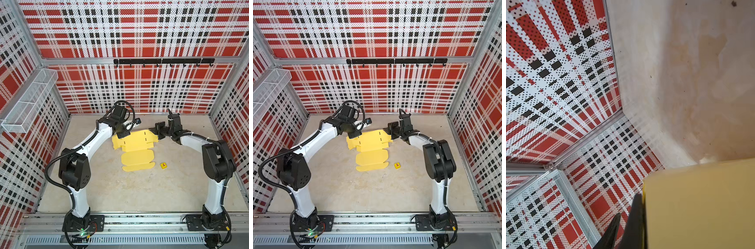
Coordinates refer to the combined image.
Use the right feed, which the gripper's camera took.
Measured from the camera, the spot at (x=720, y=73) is 0.142 m away.
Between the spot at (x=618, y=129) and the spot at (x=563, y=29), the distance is 0.533 m.
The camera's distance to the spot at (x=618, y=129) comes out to 0.799 m.
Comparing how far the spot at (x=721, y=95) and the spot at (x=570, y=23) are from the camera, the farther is the spot at (x=570, y=23).
